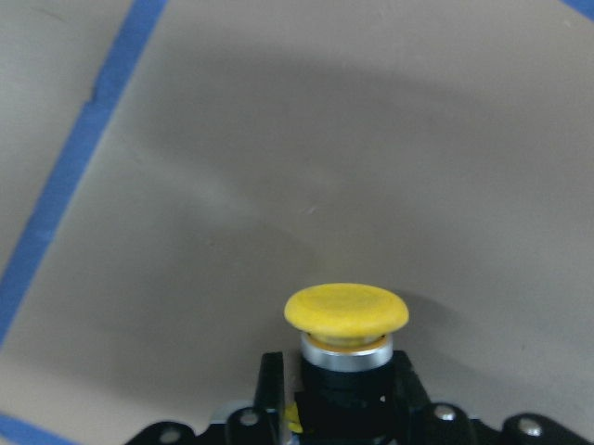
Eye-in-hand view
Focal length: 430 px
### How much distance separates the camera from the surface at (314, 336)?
13.5 centimeters

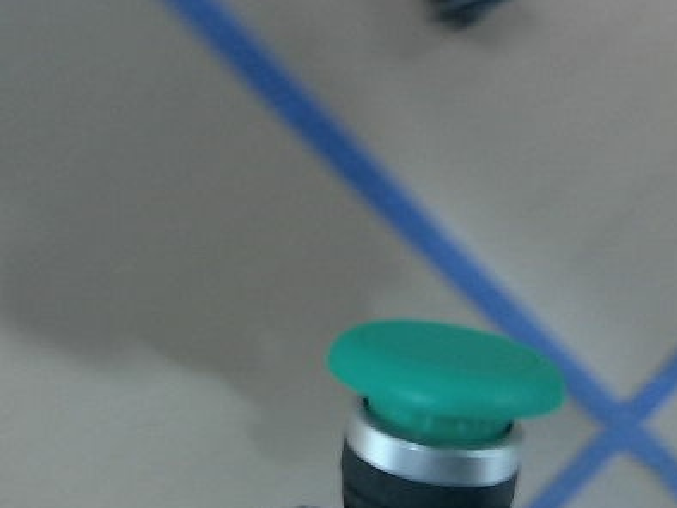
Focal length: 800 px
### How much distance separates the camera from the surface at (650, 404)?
23.6 centimeters

